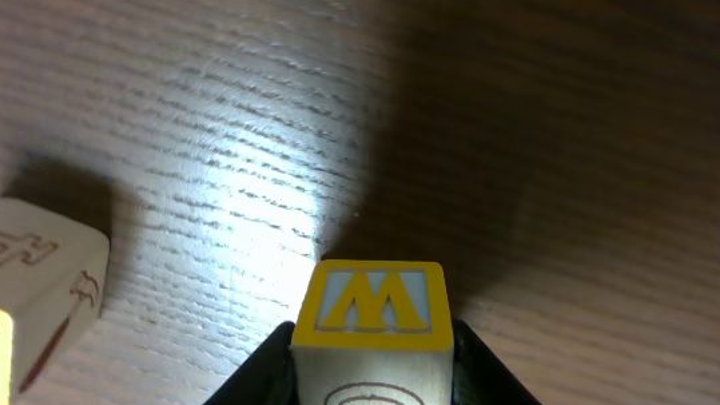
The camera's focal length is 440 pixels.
1. If something is placed just left of the plain whitish block at (23,255) in the picture, is it on the side of the plain whitish block at (23,255) that faces the yellow block at (376,302)?
No.
2. If the plain whitish block at (23,255) is pushed straight away from the yellow block at (376,302), which way does the plain whitish block at (23,255) slide in the image, right or left?
Left.
